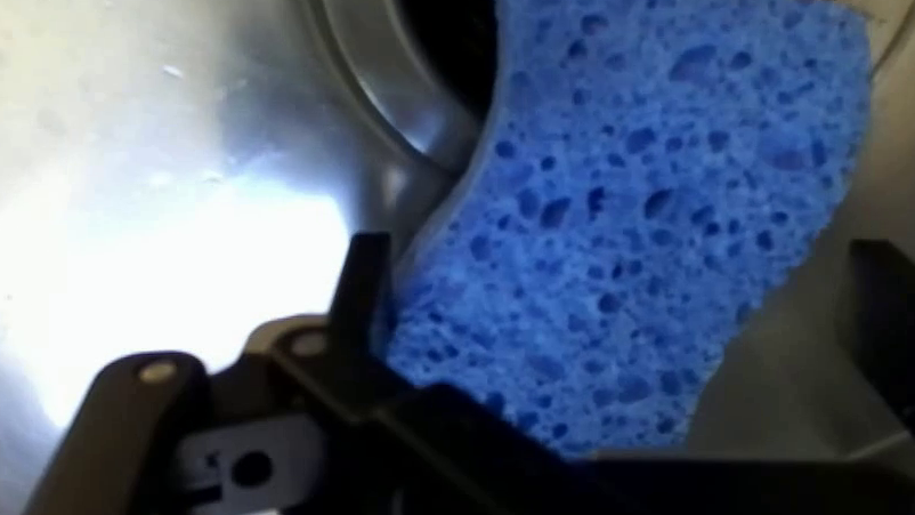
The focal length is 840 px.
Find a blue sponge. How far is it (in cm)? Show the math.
Location: (650, 190)
Opposite edges: (470, 168), (804, 256)
Apparent size = sqrt((804 - 470)^2 + (256 - 168)^2) = 345 px
Actual size: about 6.3 cm
Distance from the camera = focal length * actual size / apparent size = 840 * 6.3 / 345 = 15.3 cm
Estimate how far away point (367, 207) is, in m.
0.167
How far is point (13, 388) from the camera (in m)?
0.175
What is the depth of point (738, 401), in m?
0.192
